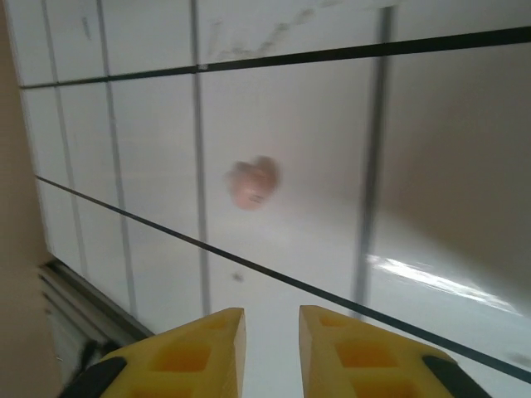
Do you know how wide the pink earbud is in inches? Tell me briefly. About 0.9 inches.
